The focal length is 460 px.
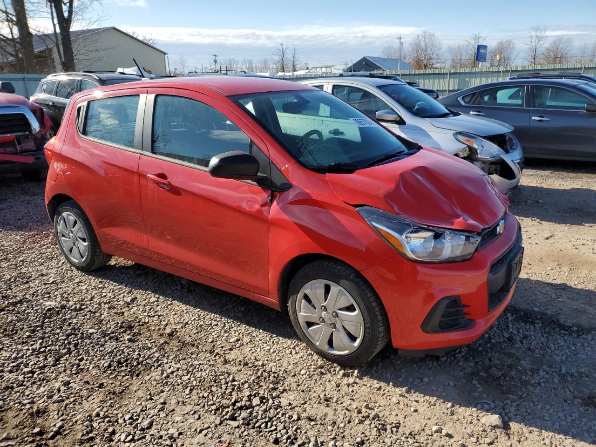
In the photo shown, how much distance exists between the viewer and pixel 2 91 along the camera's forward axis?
908 centimetres

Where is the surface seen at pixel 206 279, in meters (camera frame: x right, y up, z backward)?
(-0.69, -0.42, -3.53)

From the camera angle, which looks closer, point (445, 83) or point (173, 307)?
point (173, 307)

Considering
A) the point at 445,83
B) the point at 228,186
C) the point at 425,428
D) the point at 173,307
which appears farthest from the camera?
the point at 445,83

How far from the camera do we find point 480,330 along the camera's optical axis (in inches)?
108

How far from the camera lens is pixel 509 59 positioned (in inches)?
2067

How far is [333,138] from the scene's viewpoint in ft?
11.2

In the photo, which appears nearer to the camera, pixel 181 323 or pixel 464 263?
pixel 464 263

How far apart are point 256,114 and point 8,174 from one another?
8.45 metres

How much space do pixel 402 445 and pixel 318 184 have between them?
60.4 inches

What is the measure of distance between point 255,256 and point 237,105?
106cm

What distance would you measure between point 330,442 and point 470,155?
482 centimetres

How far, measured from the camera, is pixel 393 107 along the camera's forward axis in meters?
7.00

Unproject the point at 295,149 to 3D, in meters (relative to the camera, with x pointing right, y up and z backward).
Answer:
(-0.02, 0.50, -3.10)

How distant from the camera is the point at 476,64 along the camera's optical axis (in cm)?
4700

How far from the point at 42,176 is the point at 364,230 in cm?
797

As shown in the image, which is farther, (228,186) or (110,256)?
(110,256)

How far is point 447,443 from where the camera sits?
2.42m

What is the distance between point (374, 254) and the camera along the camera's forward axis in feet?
8.67

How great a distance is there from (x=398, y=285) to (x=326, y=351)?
2.36 ft

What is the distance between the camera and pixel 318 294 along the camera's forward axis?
114 inches

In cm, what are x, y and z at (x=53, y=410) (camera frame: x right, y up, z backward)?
(-141, -108, -269)

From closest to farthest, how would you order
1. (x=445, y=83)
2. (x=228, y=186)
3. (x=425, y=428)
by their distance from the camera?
1. (x=425, y=428)
2. (x=228, y=186)
3. (x=445, y=83)
